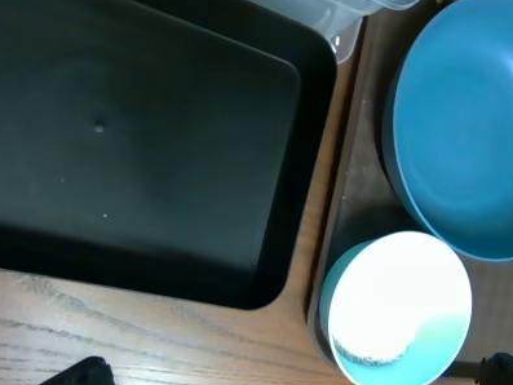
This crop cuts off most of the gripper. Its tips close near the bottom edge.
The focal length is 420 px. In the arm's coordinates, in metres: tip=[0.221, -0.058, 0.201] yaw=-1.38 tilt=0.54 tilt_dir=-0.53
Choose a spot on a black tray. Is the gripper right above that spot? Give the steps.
Black tray: at (102, 120)
Spot straight below the gripper: (182, 259)
Error right in the image ≈ -0.049 m
Error up in the image ≈ 0.091 m
Image right, in the arm's axes = (cos(yaw), sin(yaw)) = (cos(-1.38), sin(-1.38)) = (0.190, -0.982)
Image up, in the arm's axes = (-sin(yaw), cos(yaw)) = (0.982, 0.190)
Move = error right · image right + error up · image up = -0.049 · (0.190, -0.982) + 0.091 · (0.982, 0.190) = (0.080, 0.065) m
New position = tip + move = (0.221, -0.058) + (0.080, 0.065) = (0.301, 0.007) m
Length of the move = √(0.080² + 0.065²) = 0.103 m
Lined up (within 0.02 m)? 0.103 ≥ 0.02, so no
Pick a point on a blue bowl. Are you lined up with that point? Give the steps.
Blue bowl: at (490, 132)
Spot straight below the gripper: (182, 259)
Error right in the image ≈ 0.262 m
Error up in the image ≈ 0.104 m
Image right, in the arm's axes = (cos(yaw), sin(yaw)) = (cos(-1.38), sin(-1.38)) = (0.190, -0.982)
Image up, in the arm's axes = (-sin(yaw), cos(yaw)) = (0.982, 0.190)
Move = error right · image right + error up · image up = 0.262 · (0.190, -0.982) + 0.104 · (0.982, 0.190) = (0.152, -0.238) m
New position = tip + move = (0.221, -0.058) + (0.152, -0.238) = (0.373, -0.296) m
Length of the move = √(0.152² + (-0.238)²) = 0.282 m
Lined up (within 0.02 m)? 0.282 ≥ 0.02, so no
